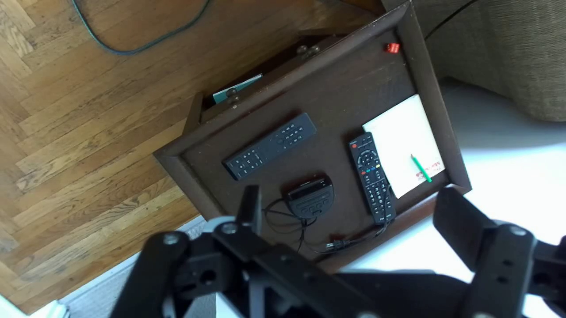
**Question:** Seen from the camera, which is farther off, the red die at [391, 47] or the green pencil at [421, 168]?
**Answer:** green pencil

**Question:** Depth to the plug at [338, 245], please. In centimetres, please. Leave out the unit.
**Answer:** 70.9

**Question:** How far back from the lens is the dark wooden side table at [353, 84] (centimetres)? Leave out the unit.
**Answer:** 59.9

**Question:** Does the camera see point [8, 129] at a greater distance than point [226, 233]?
**Answer:** Yes

**Question:** How far are the dark wooden side table at [353, 84] and the plug at [338, 245] from each other (centimetres)? Leave out the unit.
**Answer:** 34.5

